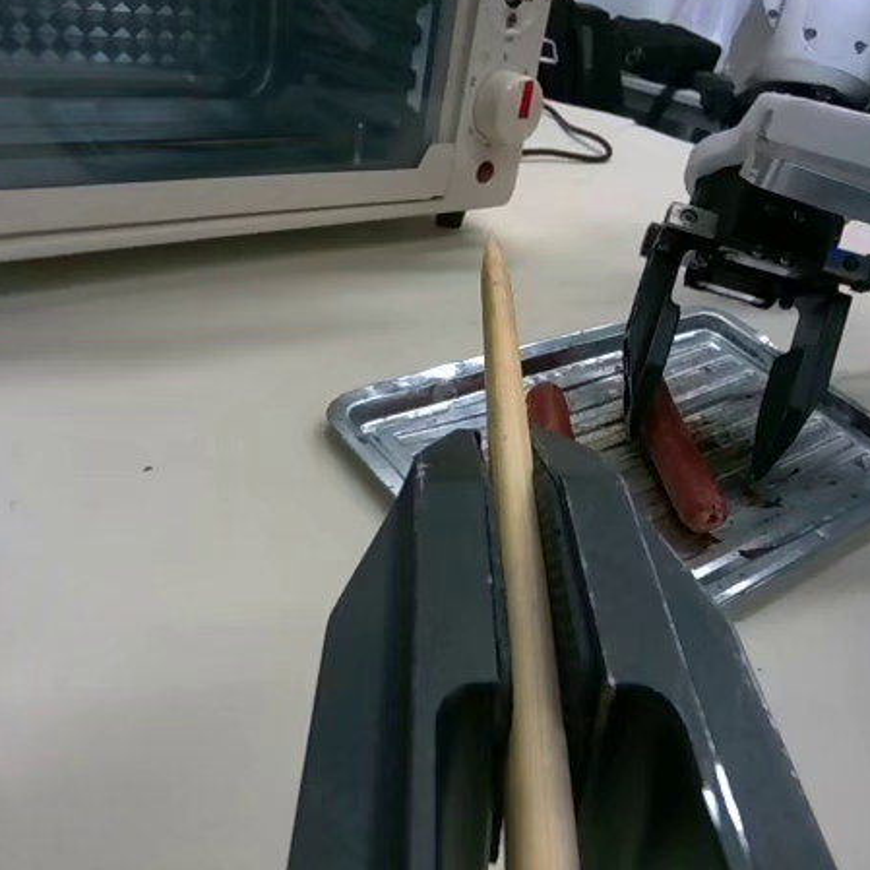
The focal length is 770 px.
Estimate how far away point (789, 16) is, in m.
0.291
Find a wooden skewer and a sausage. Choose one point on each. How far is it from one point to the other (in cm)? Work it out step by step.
Wooden skewer: pixel (543, 841), depth ≈ 5.8 cm
Sausage: pixel (692, 491), depth ≈ 27.6 cm
Offset across the image ≈ 8.2 cm
Depth offset = 27.6 - 5.8 = 21.8 cm
Straight-line distance = √(offset across the image² + depth offset²) = √(8.2² + 21.8²) = 23.3 cm
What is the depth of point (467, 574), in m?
0.068
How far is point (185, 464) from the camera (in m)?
0.271
